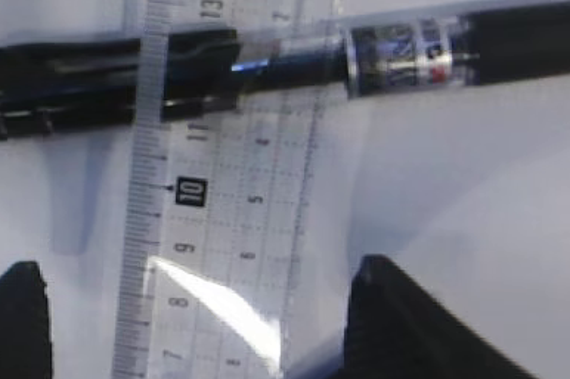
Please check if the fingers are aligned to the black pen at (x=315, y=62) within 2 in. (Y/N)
Y

